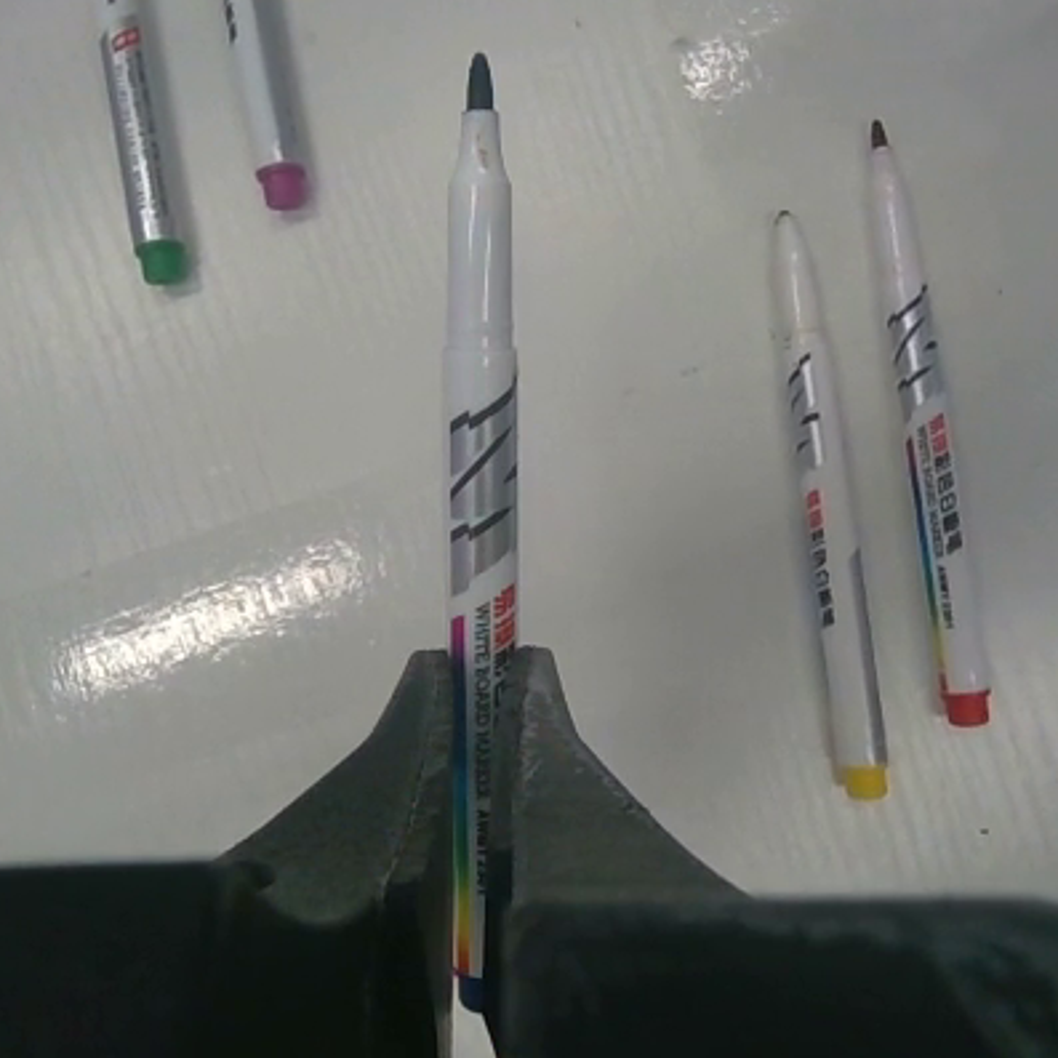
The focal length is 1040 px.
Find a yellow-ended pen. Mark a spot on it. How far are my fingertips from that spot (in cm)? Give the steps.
Where the fingertips would meet: at (489, 671), depth ≈ 14.8 cm
Yellow-ended pen: at (827, 518), depth ≈ 22.5 cm
Ahead = object depth - fingertip depth = 22.5 - 14.8 = 7.7 cm
Right of the fingertips ≈ 6.9 cm
Down from the fingertips ≈ -2.0 cm
Distance = √(ahead² + right² + down²) = √(7.7² + 6.9² + (-2.0)²) = 10.5 cm
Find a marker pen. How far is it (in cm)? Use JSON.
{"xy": [475, 382], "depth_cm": 12.9}
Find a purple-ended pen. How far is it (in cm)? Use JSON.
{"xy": [246, 35], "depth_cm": 22.7}
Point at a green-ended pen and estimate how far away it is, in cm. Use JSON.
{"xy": [139, 129], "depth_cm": 22.6}
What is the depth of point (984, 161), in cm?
23.4
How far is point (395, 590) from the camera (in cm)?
23.2
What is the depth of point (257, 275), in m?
0.233
